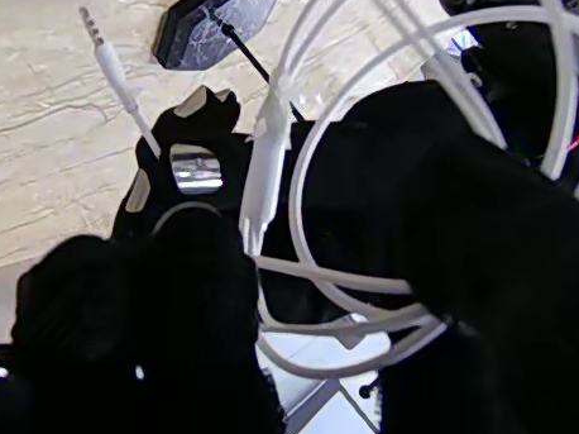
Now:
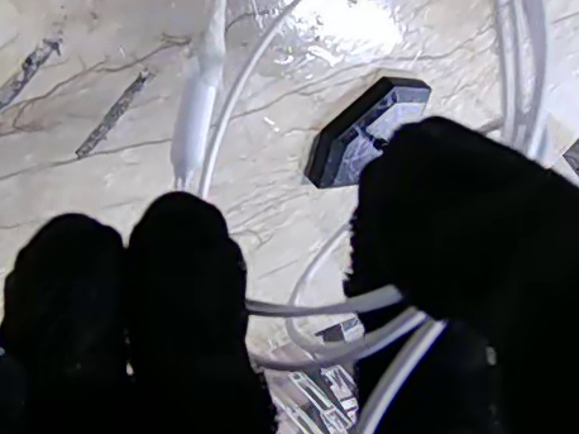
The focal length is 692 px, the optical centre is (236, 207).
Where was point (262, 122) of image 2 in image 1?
out of view
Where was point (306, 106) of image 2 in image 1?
out of view
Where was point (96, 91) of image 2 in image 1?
out of view
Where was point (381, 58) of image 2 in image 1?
out of view
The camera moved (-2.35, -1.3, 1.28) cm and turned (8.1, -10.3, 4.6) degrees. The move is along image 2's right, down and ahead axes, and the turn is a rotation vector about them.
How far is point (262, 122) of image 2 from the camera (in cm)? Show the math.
Same point in image 1: out of view, so can't triangulate
Depth by eye ~ 37.6 cm
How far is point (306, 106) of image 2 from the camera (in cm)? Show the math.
Same point in image 1: out of view, so can't triangulate
Depth by eye ~ 39.4 cm
